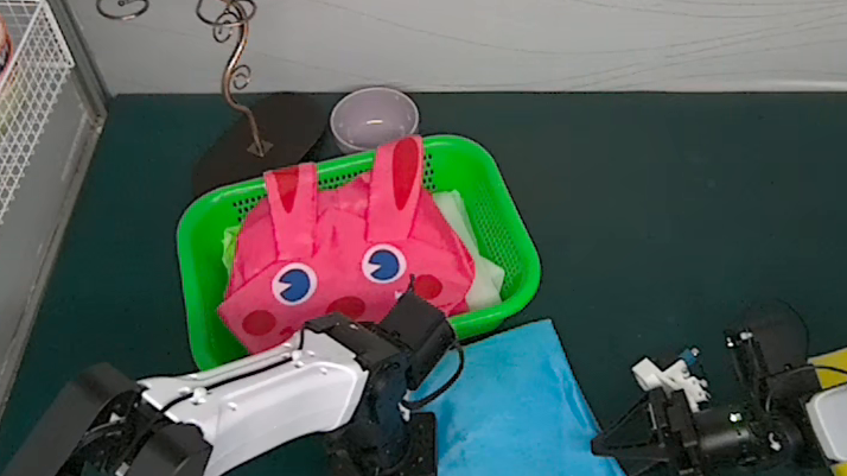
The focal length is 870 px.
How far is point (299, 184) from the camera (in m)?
1.010
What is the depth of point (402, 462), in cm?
78.5
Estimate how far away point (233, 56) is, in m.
1.021
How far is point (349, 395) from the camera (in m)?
0.633
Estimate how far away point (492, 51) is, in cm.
121.4
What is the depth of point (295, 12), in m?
1.166
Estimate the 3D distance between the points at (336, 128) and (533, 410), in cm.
44.4
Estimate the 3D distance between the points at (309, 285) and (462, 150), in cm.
25.0
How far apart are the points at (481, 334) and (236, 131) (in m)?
0.443
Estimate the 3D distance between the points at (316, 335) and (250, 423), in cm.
12.4
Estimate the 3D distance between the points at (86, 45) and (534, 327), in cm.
71.7
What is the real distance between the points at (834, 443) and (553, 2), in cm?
67.3
